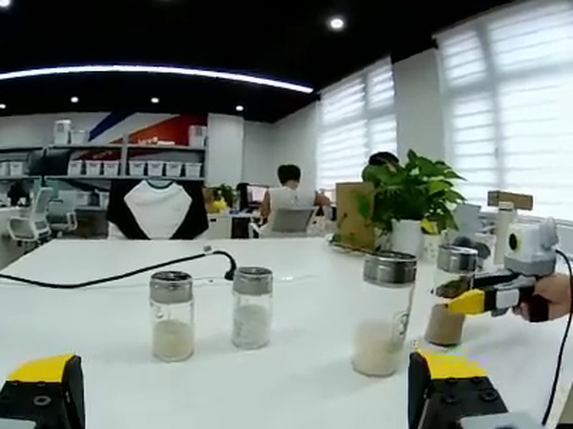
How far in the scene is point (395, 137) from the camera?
3041mm

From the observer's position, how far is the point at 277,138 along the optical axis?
18.628 ft

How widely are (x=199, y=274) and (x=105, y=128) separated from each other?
16.823 feet

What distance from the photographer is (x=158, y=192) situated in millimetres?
1291

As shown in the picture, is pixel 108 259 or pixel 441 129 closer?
pixel 108 259

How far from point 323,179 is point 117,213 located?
349.8 centimetres

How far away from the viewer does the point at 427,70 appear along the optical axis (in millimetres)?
2554

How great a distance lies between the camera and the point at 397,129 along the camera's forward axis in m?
2.99

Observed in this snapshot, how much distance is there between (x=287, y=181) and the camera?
2.75m

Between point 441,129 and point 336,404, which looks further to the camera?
point 441,129

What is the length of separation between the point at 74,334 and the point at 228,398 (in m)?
0.21

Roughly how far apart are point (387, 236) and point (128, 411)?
97.4cm

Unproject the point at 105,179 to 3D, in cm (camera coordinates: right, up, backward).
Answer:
(-287.1, 59.3, -415.3)

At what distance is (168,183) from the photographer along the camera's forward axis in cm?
133.3

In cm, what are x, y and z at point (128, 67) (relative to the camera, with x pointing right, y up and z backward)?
(-185.0, 182.9, -295.0)

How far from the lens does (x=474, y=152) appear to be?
2.20m

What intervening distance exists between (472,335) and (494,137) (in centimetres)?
237.9

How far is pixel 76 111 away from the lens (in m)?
4.11

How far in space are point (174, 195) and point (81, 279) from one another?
2.875 feet

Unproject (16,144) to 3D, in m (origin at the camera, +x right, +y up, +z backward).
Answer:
(-4.626, 1.325, -3.510)

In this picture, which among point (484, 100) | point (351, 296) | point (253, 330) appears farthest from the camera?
point (484, 100)

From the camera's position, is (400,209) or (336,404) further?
(400,209)

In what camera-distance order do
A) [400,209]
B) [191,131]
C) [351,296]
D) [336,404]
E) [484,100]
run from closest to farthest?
[336,404] → [351,296] → [400,209] → [484,100] → [191,131]
